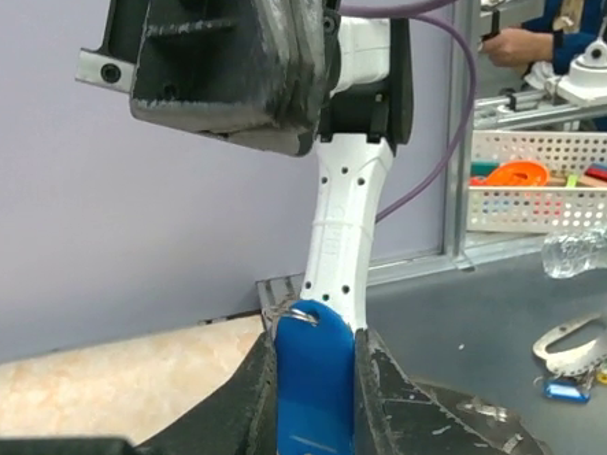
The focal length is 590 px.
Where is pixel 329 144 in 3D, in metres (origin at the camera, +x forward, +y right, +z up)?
(0.559, 0.025, 0.076)

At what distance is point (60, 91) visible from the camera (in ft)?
2.248

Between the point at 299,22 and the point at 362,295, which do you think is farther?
the point at 362,295

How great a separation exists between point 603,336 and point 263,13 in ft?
2.232

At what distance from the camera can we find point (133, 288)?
0.822 metres

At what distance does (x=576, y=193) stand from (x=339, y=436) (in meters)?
0.827

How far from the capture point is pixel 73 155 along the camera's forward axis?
72.2 centimetres

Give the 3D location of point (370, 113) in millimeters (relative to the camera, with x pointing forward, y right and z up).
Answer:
(552, 62, 105)

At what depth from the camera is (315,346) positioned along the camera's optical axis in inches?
5.38

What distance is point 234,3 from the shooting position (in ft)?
0.535

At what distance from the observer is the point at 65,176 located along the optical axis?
73.1 centimetres

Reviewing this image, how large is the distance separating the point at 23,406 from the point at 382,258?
51.3 centimetres

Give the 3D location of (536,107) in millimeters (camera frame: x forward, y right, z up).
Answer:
(1333, 525, 268)

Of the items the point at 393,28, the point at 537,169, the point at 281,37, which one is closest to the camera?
the point at 281,37

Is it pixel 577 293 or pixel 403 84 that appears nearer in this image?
pixel 403 84

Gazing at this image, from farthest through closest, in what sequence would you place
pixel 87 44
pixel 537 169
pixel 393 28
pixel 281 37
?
1. pixel 537 169
2. pixel 87 44
3. pixel 393 28
4. pixel 281 37

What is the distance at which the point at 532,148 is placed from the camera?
1048 millimetres

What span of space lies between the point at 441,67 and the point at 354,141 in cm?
26.5

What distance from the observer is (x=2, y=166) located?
0.712 m

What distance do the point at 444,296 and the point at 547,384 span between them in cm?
19.8

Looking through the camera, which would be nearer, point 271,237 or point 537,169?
point 271,237

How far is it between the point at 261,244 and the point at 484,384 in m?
0.353

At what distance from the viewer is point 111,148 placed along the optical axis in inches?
28.65
